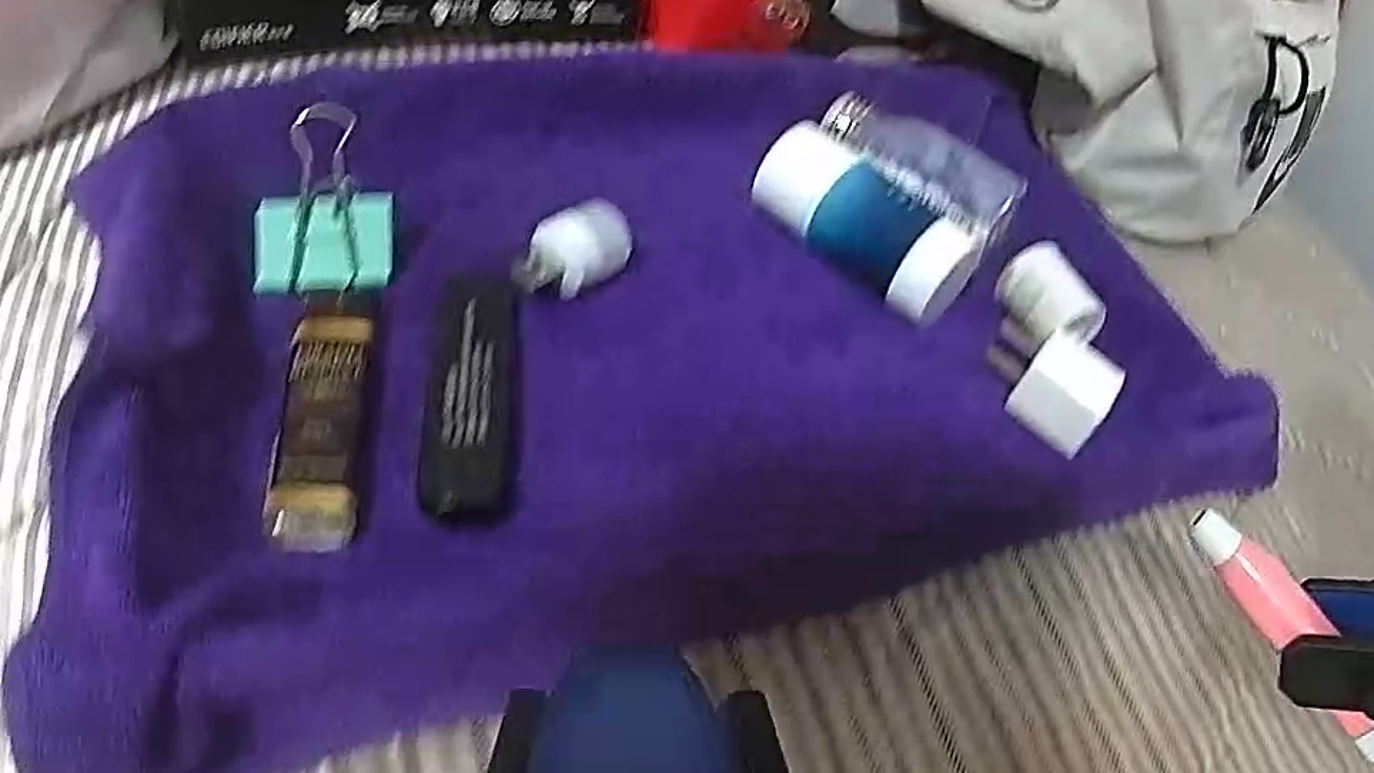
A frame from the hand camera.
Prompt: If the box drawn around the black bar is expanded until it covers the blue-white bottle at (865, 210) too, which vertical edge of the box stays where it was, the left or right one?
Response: Left.

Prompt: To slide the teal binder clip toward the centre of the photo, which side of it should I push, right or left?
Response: Left.

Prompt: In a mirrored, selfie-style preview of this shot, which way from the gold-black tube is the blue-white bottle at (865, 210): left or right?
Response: Left.

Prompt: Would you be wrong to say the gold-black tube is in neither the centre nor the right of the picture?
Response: No.

